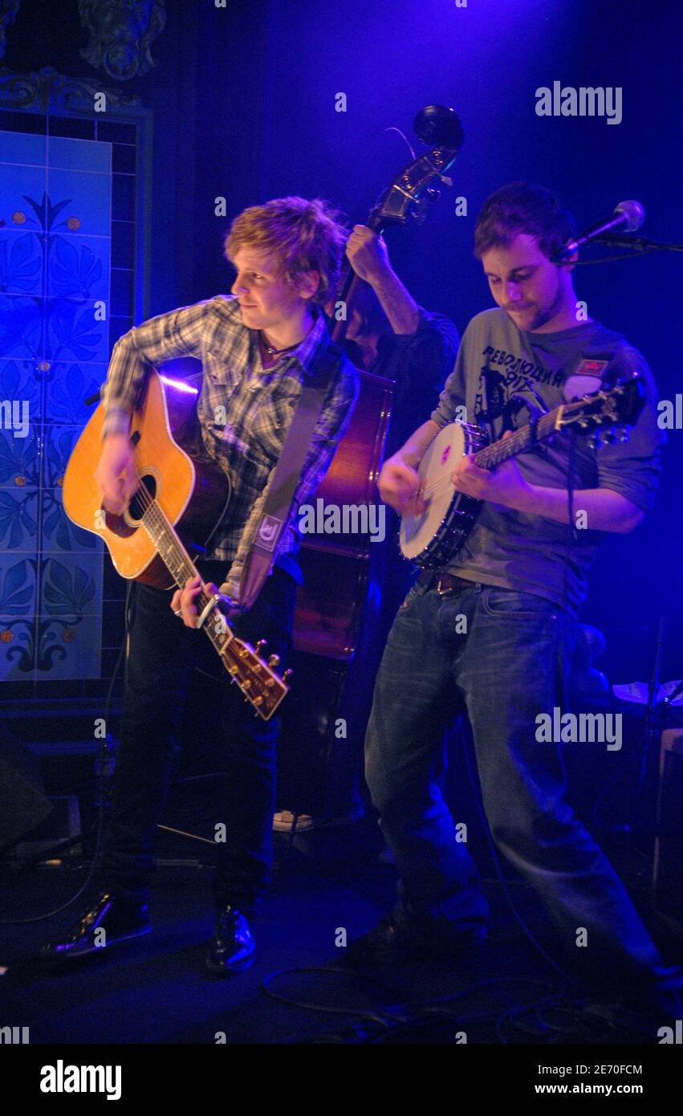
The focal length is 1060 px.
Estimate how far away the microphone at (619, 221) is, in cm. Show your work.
Edge pixels: (559, 258), (645, 214)
Actual span across the line of sight ≈ 22.5 cm
Apparent span = sqrt((645 - 559)^2 + (258 - 214)^2) = 97 px
Depth = focal length * actual span / apparent span = 1060 * 22.5 / 97 = 245.9 cm
